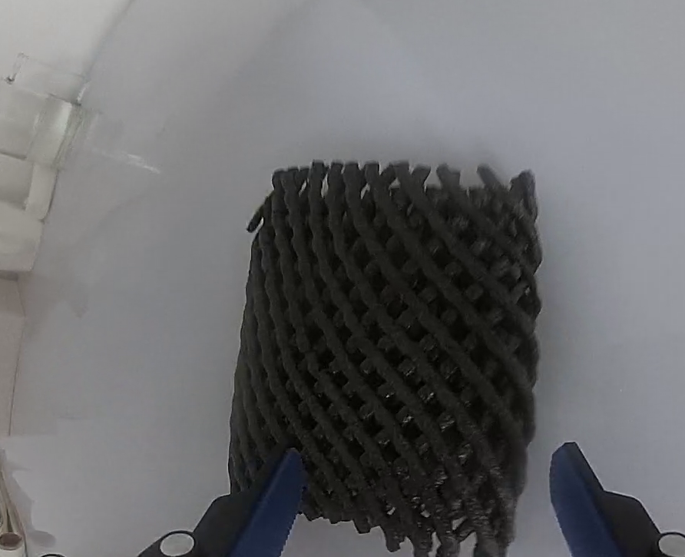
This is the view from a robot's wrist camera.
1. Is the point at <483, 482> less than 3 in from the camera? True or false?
False.
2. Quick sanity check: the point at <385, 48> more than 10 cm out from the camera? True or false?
True.
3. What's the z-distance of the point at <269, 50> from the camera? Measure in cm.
25.1 cm, roughly.
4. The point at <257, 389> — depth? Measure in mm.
Close to 158 mm.
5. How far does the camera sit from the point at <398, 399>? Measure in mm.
The camera is 131 mm from the point at <398, 399>.
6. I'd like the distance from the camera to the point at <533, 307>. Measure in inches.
Looks like 4.9 in.
